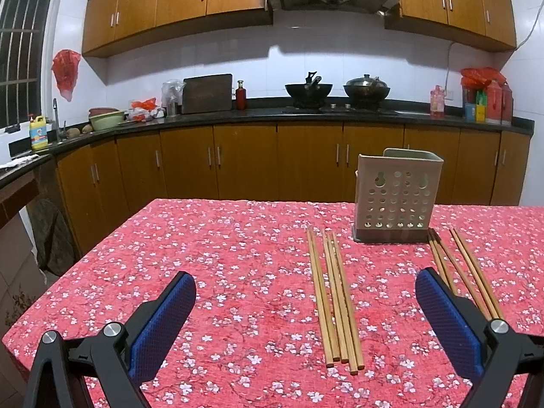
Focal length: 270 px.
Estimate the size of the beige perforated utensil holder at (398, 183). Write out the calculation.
Physical size ≈ 15.5 cm
Edges: (395, 242), (400, 149)
Size in the image = √((400 − 395)² + (242 − 149)²) = 93 px
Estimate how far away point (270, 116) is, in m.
1.442
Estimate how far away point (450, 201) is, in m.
1.651
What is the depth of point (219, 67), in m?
1.842
